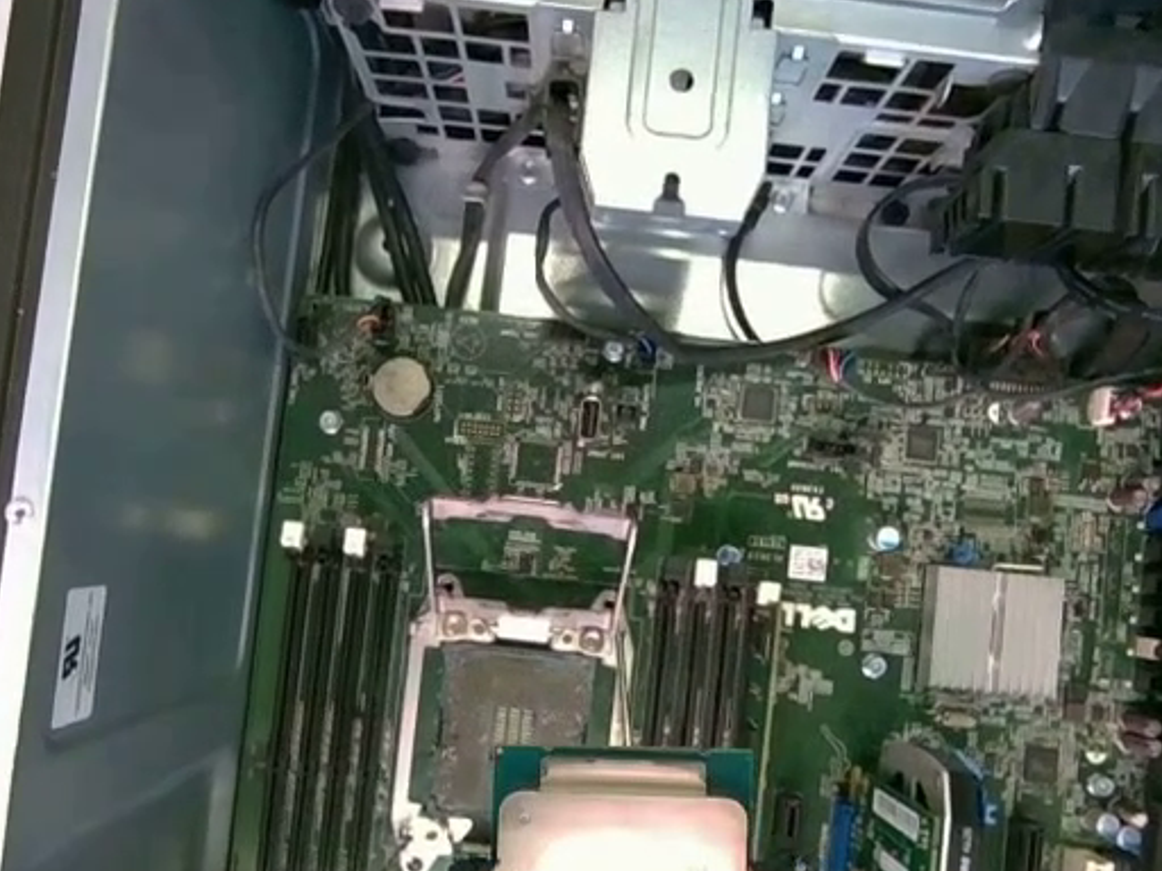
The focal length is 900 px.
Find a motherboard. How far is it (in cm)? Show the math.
Location: (868, 588)
Opposite edges: (257, 630), (1134, 709)
Size in pixels = sqrt((1134 - 257)**2 + (709 - 630)**2) = 881 px
Actual size ~ 30.5 cm
Distance from the camera = focal length * actual size / size in pixels = 900 * 30.5 / 881 = 31.2 cm
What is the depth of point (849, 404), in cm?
31.4
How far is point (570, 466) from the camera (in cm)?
31.2
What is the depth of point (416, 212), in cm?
33.3
